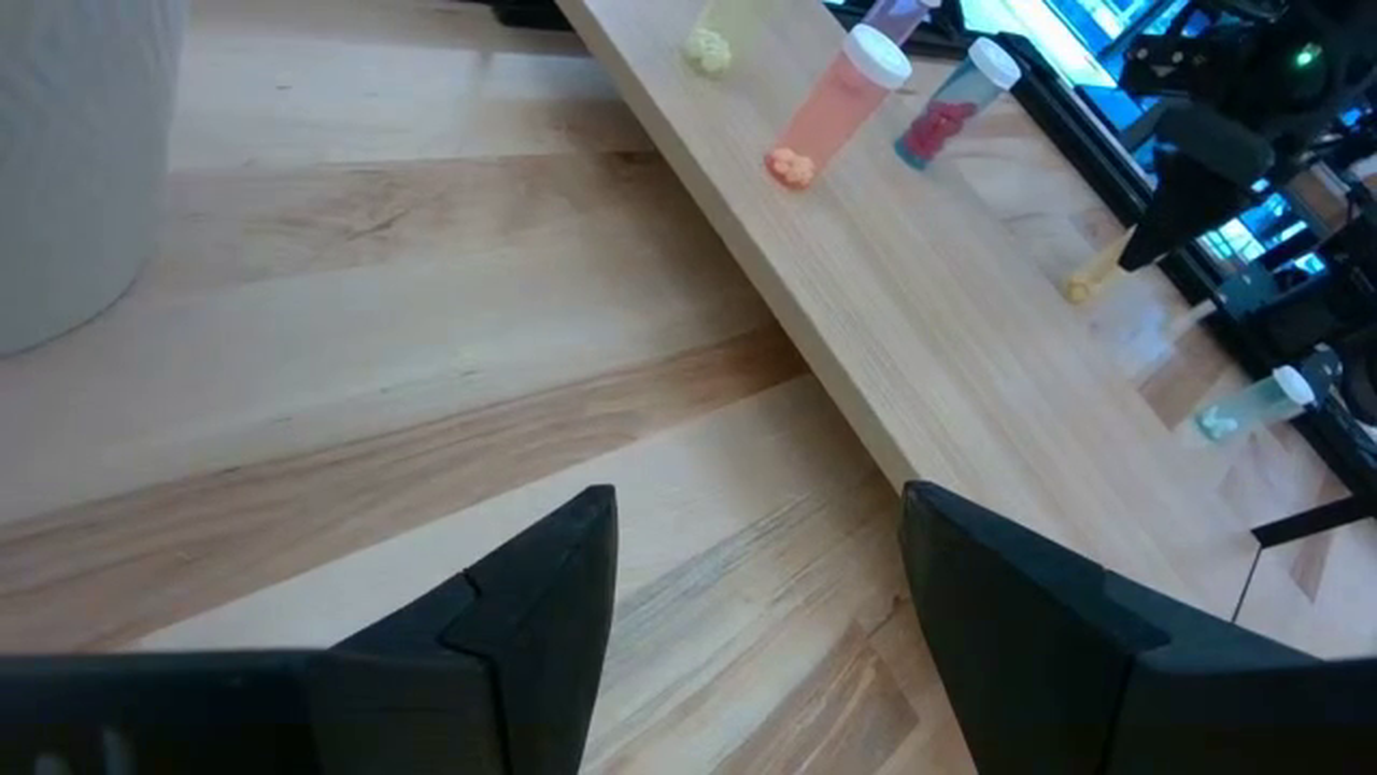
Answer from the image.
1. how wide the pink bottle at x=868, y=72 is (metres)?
about 0.023 metres
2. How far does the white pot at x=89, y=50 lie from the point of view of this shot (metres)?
about 0.129 metres
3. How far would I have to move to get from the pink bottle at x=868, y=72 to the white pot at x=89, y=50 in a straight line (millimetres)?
about 220 millimetres
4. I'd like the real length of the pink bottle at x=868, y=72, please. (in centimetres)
about 6.5 centimetres
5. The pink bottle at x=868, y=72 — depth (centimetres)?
about 25.1 centimetres
